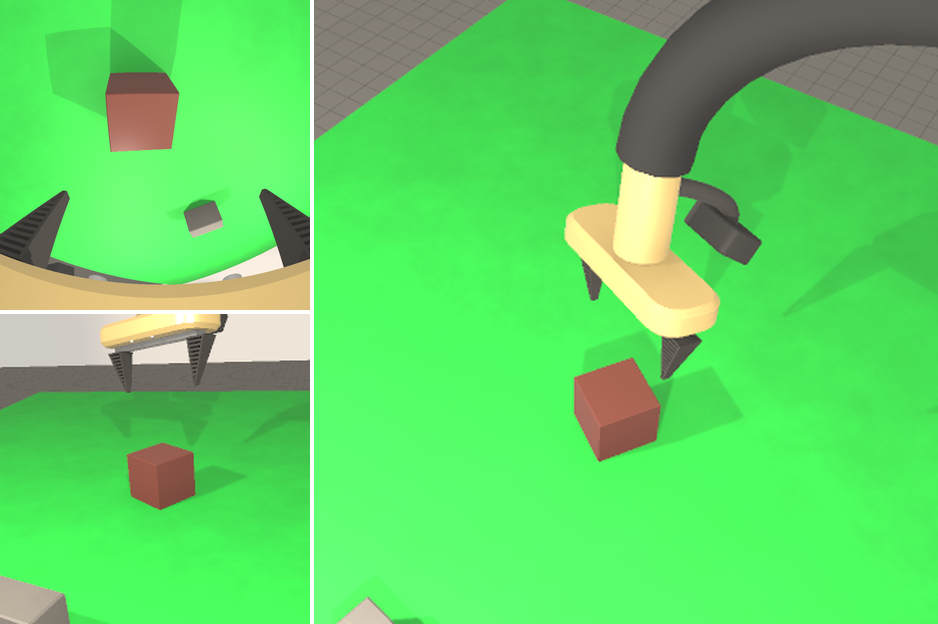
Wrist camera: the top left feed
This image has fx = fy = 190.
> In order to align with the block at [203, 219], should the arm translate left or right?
right
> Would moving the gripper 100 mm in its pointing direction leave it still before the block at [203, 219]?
yep
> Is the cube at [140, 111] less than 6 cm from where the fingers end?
nope
